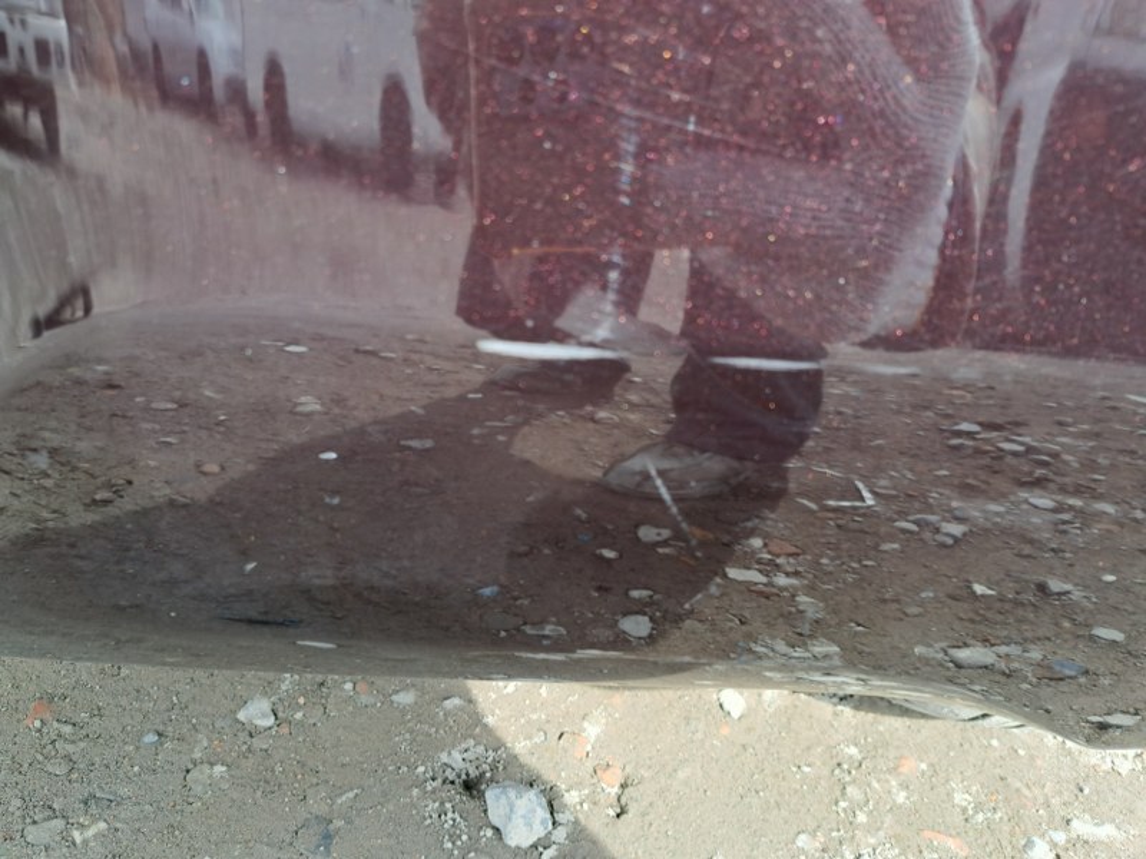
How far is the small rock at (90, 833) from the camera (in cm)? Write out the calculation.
Endpoints: (73, 842), (106, 822)
Real span ≈ 3.1 cm
Span in the image = √((106 − 73)² + (842 − 822)²) = 39 px
Focal length ≈ 790 px
Depth = focal length × real span ÷ span in the image = 790 × 3.1 ÷ 39 = 62.8 cm
